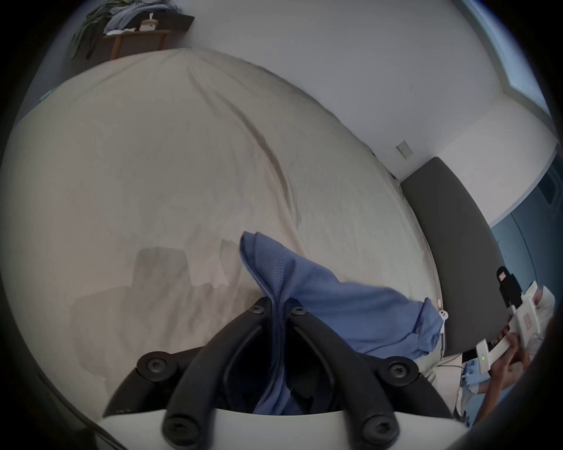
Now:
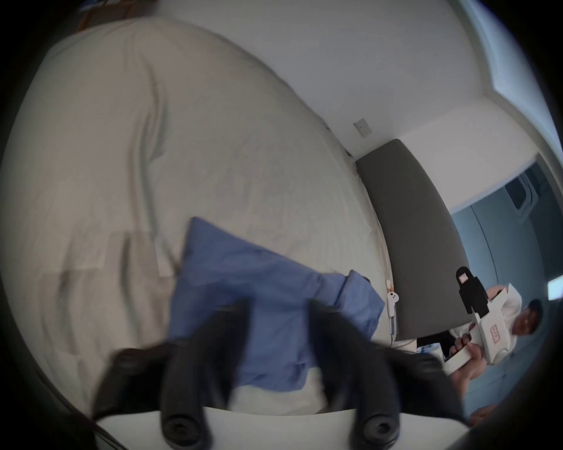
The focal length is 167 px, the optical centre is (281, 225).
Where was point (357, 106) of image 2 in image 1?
[396, 130]
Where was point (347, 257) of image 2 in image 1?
[411, 284]
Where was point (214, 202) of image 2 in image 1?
[341, 259]
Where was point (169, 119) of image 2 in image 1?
[288, 184]
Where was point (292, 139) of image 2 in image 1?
[360, 181]
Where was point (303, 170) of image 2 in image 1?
[375, 212]
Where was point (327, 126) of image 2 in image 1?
[371, 152]
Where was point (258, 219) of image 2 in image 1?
[364, 266]
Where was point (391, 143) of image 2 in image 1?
[431, 162]
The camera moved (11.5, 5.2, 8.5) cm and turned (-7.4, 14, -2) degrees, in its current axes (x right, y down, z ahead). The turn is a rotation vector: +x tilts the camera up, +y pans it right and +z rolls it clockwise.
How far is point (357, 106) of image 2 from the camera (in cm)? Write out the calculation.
Same point in image 1: (396, 130)
Lens distortion: too large to triangulate
Depth ≈ 100.5 cm
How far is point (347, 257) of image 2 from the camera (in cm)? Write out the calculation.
Same point in image 1: (411, 284)
Lens distortion: too large to triangulate
Depth ≈ 44.6 cm
